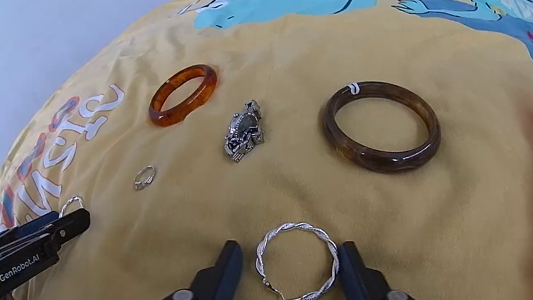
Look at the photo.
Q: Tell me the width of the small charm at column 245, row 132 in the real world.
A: About 3.1 cm.
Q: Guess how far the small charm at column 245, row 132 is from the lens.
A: About 16.1 cm.
